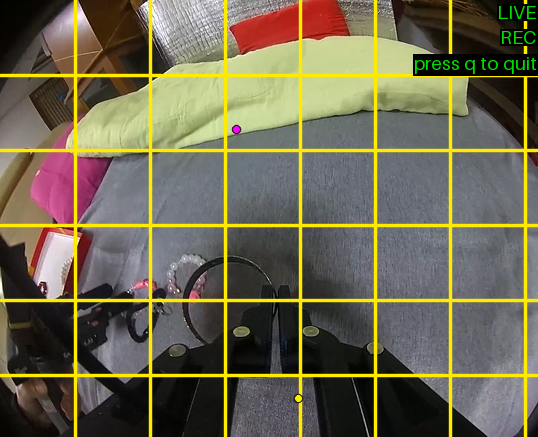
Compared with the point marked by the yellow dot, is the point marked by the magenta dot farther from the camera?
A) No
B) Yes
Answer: B)
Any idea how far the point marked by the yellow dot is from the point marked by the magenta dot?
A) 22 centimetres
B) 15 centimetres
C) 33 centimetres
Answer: C)
